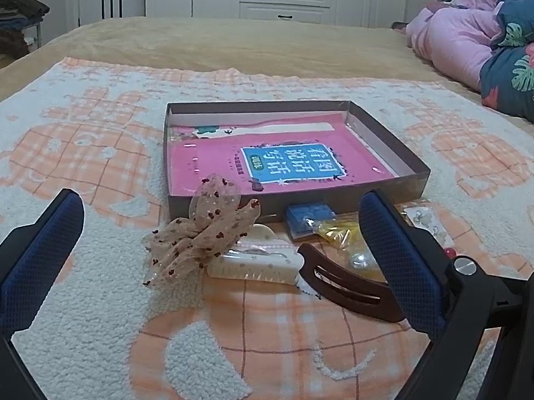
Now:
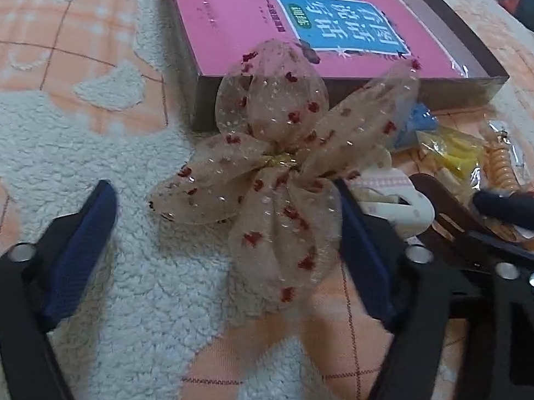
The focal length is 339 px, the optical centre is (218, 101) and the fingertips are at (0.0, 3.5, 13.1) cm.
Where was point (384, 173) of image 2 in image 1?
[269, 242]
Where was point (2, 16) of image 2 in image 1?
[66, 164]
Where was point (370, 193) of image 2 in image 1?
[258, 250]
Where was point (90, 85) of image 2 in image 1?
[118, 205]
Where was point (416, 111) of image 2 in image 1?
[319, 210]
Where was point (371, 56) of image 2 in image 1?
[307, 182]
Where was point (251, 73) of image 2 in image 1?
[198, 193]
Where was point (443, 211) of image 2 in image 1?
[318, 263]
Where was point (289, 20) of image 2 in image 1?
[247, 166]
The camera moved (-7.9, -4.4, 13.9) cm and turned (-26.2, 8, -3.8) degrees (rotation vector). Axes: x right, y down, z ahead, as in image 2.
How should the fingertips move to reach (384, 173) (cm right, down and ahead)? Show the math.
In image 1: (269, 242)
Lens distortion: too large to triangulate
Depth ≈ 14.5 cm
Right of the camera ≈ 7.9 cm
Down from the camera ≈ 3.4 cm
Offset = (right, down, depth) - fingertips = (7.9, 3.4, 14.5) - (0.0, 3.5, 13.1) = (7.9, -0.1, 1.4) cm
If I closed now, would that point be between the fingertips? no
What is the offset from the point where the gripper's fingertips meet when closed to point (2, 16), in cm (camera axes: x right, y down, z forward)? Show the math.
In image 1: (66, 164)
Lens distortion: too large to triangulate
Depth ≈ 21.4 cm
Right of the camera ≈ -16.5 cm
Down from the camera ≈ -6.5 cm
Offset = (right, down, depth) - fingertips = (-16.5, -6.5, 21.4) - (0.0, 3.5, 13.1) = (-16.5, -10.0, 8.3) cm
If I closed now, would that point be between the fingertips? no
